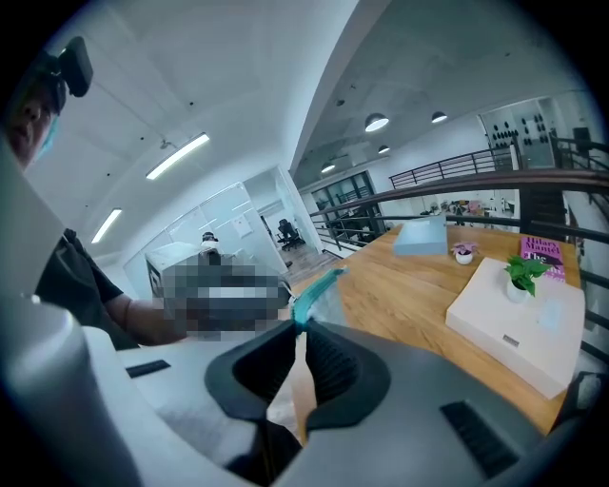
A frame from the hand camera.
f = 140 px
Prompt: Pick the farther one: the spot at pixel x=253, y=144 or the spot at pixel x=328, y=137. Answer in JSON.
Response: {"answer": "spot at pixel x=328, y=137"}

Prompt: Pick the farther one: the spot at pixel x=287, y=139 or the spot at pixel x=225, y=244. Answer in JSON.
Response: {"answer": "spot at pixel x=225, y=244"}

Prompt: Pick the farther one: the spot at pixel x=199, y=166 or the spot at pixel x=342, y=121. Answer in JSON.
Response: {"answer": "spot at pixel x=342, y=121"}

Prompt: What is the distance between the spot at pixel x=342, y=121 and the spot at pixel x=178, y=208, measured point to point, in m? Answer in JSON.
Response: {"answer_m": 5.07}

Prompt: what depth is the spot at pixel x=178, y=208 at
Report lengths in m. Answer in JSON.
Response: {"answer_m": 2.56}

